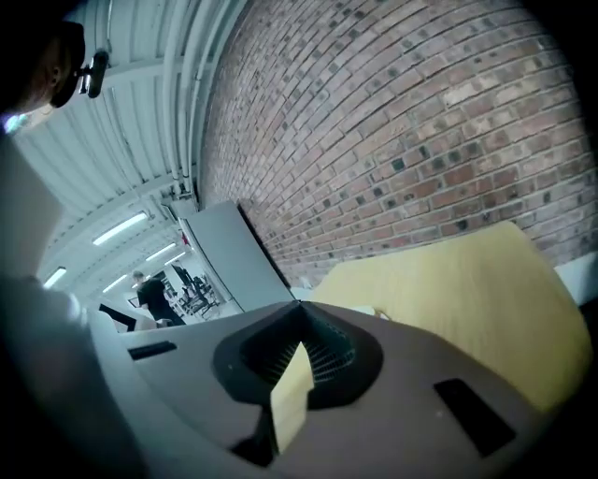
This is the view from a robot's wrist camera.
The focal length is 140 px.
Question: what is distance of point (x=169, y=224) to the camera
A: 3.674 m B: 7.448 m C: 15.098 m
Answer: A

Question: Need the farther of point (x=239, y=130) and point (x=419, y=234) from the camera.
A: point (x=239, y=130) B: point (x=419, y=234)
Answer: A

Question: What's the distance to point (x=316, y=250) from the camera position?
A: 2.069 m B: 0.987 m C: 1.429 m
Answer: B

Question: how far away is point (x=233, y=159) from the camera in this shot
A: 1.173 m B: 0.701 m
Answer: A

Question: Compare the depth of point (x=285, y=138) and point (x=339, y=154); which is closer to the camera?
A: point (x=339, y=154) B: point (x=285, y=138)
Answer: A

